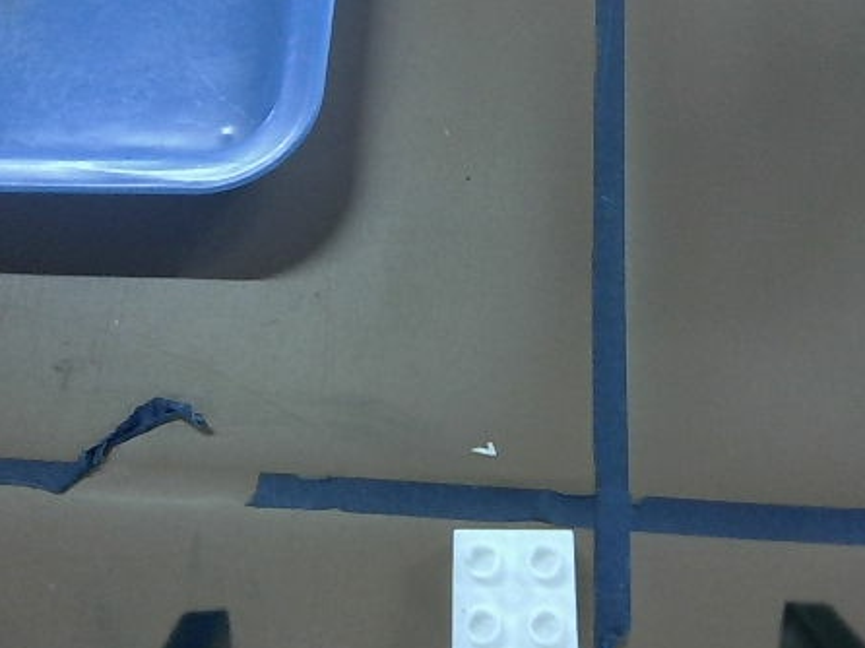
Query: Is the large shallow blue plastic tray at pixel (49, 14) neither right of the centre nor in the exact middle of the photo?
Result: yes
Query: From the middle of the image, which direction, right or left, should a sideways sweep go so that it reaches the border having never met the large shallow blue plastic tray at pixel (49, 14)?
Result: right
